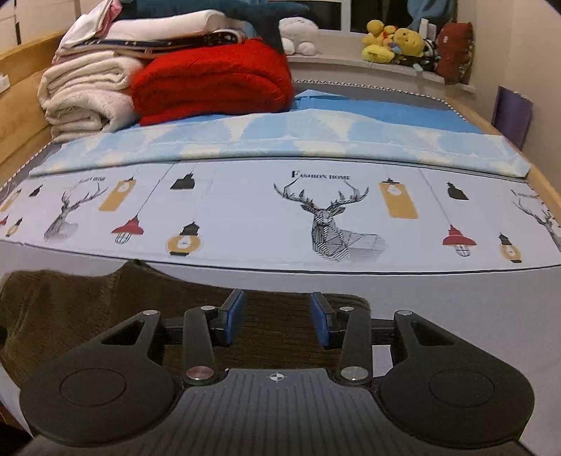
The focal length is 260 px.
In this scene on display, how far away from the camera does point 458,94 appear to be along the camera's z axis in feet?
3.36

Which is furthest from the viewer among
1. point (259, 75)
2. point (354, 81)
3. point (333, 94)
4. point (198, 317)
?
point (354, 81)

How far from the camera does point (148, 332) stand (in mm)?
73

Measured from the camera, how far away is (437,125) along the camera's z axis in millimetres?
804

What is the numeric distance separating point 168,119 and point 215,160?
403 millimetres

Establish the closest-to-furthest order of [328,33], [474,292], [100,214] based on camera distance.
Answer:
1. [474,292]
2. [100,214]
3. [328,33]

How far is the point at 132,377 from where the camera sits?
0.05 meters

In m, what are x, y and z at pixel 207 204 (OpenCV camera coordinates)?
(-0.135, -0.059, 0.495)

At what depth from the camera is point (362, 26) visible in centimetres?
152.3

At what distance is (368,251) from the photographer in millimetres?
391

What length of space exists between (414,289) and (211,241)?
325mm

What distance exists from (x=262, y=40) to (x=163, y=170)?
685 millimetres

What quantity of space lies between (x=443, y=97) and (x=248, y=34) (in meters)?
1.04

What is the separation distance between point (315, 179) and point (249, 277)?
0.886ft

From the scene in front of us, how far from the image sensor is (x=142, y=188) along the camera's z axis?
0.55 m

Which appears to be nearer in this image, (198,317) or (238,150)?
(198,317)

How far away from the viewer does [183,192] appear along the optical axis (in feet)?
1.74

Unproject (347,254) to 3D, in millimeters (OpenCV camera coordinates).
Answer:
(107, 29, 390)

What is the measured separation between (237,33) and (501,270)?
1.02 meters

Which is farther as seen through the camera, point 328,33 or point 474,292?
point 328,33

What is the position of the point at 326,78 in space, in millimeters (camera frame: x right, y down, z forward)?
(249, -795, 1141)

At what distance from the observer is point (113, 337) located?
0.228 ft

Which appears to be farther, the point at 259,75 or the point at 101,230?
the point at 259,75
